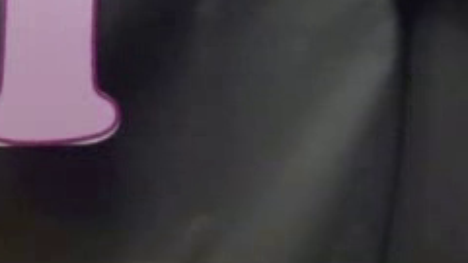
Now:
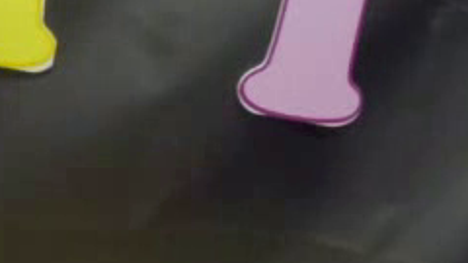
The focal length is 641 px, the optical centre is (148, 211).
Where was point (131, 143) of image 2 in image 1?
out of view
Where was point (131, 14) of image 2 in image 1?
out of view
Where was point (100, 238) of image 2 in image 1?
out of view
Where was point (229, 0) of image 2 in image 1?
out of view
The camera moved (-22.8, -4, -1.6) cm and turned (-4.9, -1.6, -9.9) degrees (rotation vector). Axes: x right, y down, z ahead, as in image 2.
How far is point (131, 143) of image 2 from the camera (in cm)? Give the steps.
In image 1: out of view, so can't triangulate
Depth by eye ~ 72.1 cm
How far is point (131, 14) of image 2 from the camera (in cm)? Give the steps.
In image 1: out of view, so can't triangulate
Depth by eye ~ 67.0 cm
